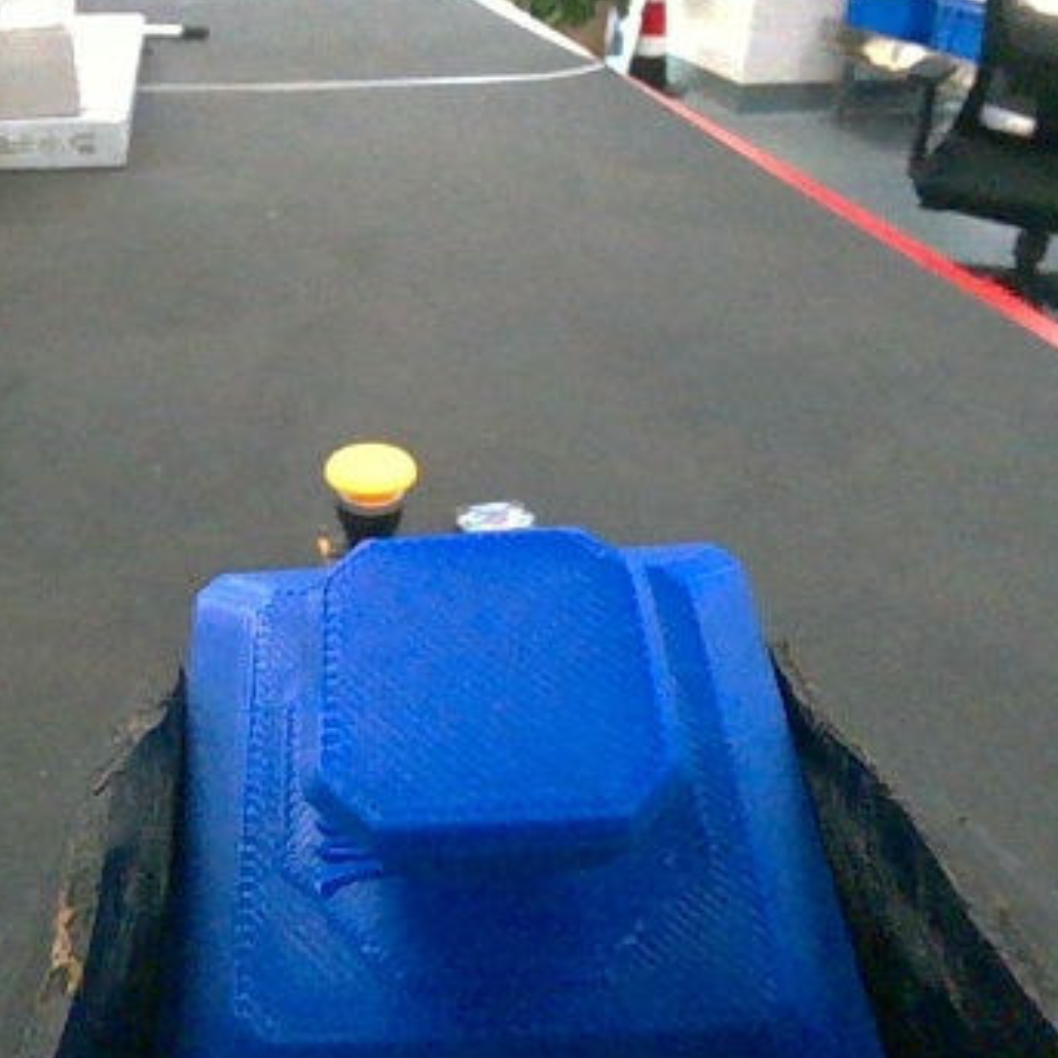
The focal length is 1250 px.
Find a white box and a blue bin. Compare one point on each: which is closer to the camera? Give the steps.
White box: pixel (90, 140), depth ≈ 116.4 cm
Blue bin: pixel (507, 911), depth ≈ 7.3 cm
Depths: 7.3 < 116.4
Closer: blue bin
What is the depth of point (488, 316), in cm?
88.4
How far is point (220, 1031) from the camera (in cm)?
7.3
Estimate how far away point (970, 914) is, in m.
0.070
